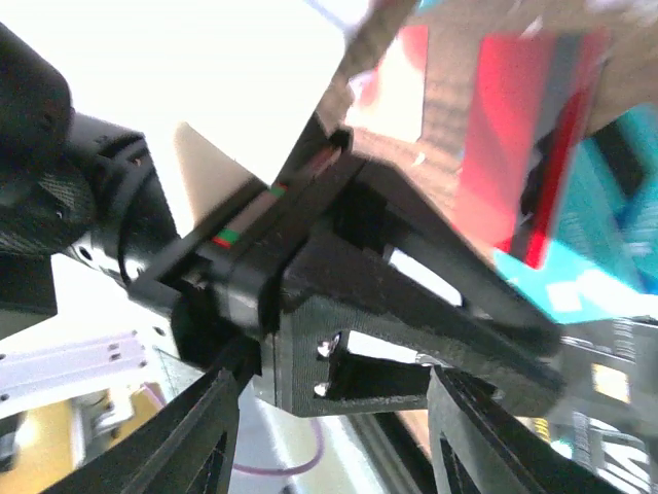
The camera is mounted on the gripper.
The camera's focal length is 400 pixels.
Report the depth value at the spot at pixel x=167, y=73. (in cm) The distance from the camera to the spot at pixel x=167, y=73 is 7.4 cm.
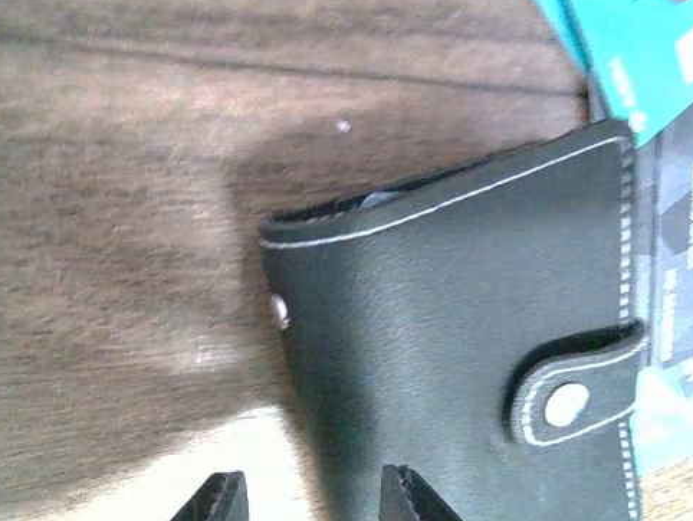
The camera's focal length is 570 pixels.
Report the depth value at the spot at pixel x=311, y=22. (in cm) The distance from the camera to the spot at pixel x=311, y=22 is 10.2 cm.
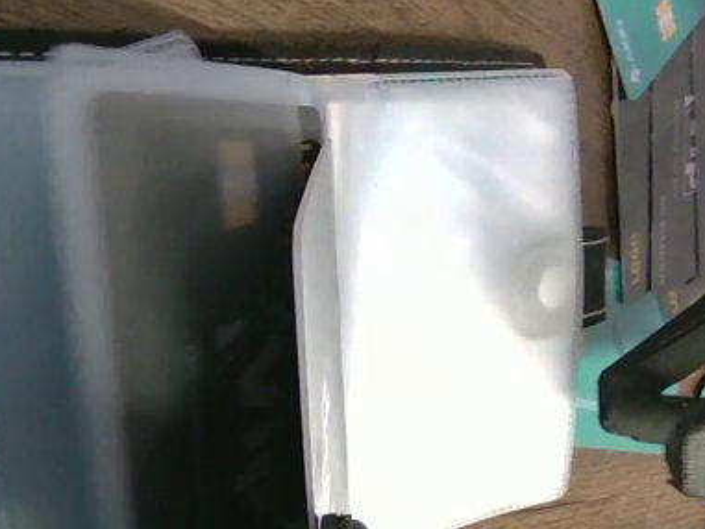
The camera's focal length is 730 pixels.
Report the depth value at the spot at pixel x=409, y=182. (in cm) The distance from the camera to the spot at pixel x=409, y=182 is 13.4 cm.
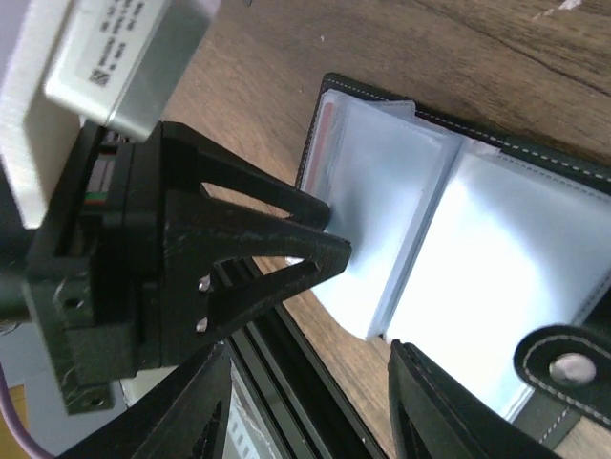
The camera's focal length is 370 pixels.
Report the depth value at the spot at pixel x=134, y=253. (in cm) The distance from the camera to the spot at pixel x=134, y=253 is 10.1 cm.
